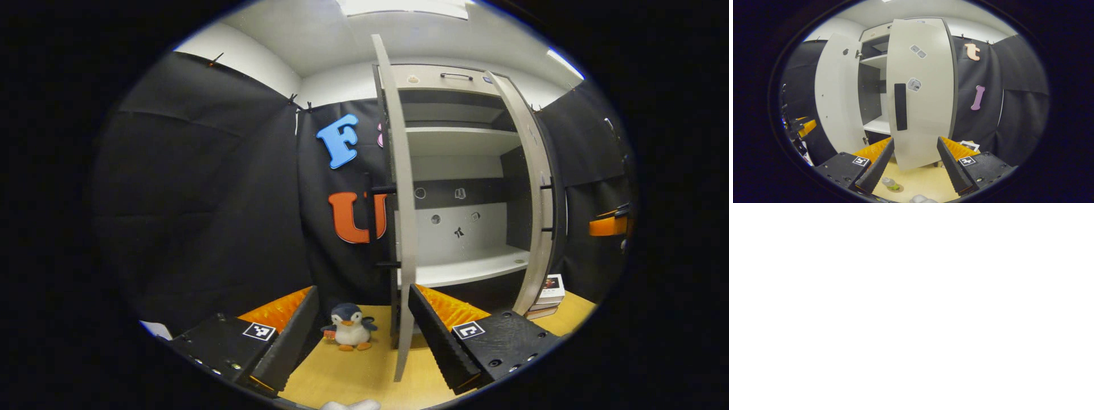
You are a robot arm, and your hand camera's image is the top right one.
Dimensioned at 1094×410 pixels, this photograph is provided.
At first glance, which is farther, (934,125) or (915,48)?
(934,125)

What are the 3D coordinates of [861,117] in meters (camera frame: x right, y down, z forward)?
(-0.310, 0.096, 0.467)

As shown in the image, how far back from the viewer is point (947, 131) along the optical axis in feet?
1.15

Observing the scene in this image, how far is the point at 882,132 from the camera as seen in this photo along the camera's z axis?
0.44 metres

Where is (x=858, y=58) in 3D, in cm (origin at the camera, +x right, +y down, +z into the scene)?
(-31.2, -28.6, 37.0)

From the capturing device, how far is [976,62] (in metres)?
0.69

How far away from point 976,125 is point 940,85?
34.56 inches

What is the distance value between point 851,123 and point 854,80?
256 mm

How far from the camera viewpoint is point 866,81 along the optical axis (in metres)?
0.50

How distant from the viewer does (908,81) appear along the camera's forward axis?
0.26 metres

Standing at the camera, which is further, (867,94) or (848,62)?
(867,94)

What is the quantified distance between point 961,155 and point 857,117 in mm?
513

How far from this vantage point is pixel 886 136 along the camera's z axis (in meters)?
0.71

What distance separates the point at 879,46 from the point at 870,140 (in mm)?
758

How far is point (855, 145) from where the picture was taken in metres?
0.38

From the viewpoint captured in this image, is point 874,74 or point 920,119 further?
point 874,74

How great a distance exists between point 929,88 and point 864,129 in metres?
0.46

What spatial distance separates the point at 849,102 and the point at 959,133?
1057 mm

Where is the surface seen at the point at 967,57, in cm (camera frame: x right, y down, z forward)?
(56.1, -55.7, 71.3)

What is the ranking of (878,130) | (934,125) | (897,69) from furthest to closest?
(878,130), (934,125), (897,69)

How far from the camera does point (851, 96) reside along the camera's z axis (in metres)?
0.38

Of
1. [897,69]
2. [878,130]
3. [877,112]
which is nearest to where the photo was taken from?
[897,69]

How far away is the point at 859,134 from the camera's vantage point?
0.43 meters
